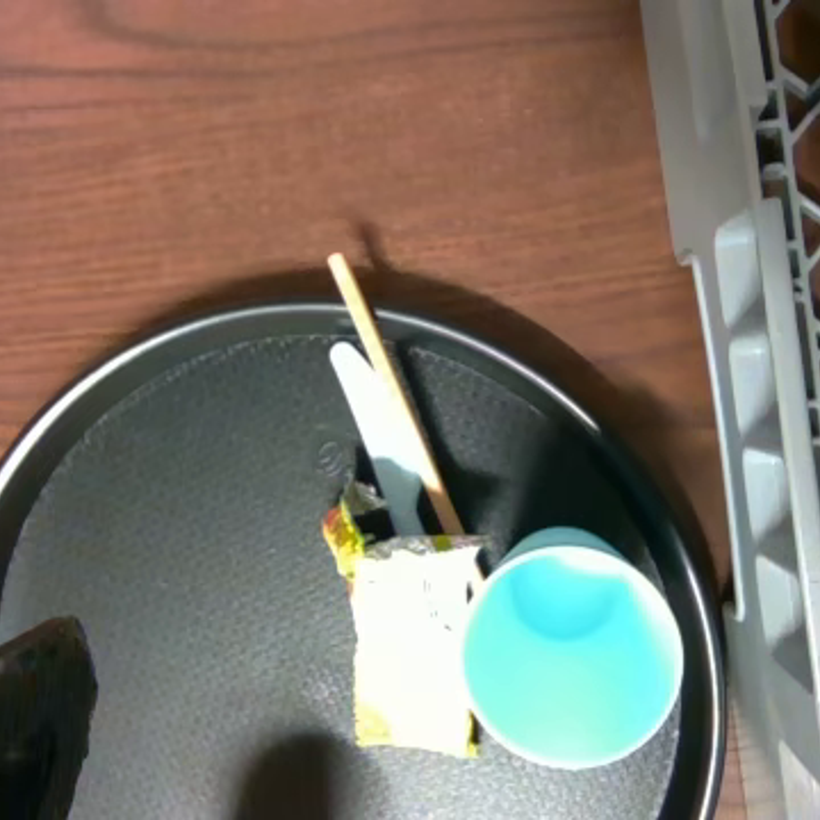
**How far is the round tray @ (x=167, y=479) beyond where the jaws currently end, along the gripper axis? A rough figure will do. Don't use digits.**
nine inches

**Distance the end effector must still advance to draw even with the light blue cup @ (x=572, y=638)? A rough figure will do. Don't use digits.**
seven inches

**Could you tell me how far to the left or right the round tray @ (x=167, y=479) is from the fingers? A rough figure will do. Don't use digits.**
left six inches

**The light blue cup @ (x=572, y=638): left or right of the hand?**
right

